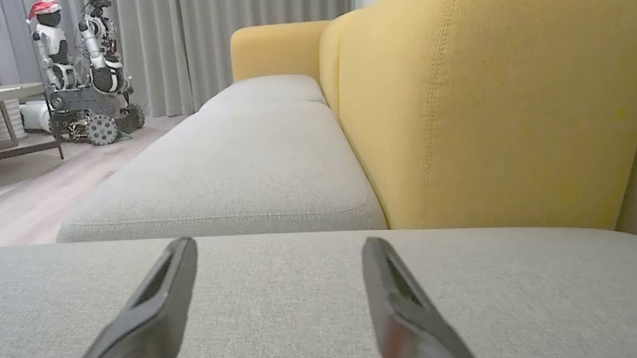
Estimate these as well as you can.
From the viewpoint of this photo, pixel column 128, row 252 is 0.454 m away.
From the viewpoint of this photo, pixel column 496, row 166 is 0.597 m away.
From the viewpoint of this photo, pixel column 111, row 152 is 2.519 m away.
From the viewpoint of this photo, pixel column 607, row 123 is 0.586 m away.
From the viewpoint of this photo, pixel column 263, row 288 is 0.365 m away.
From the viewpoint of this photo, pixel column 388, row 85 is 0.737 m away.
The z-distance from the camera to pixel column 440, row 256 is 0.431 m.
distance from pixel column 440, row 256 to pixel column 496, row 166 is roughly 0.224 m
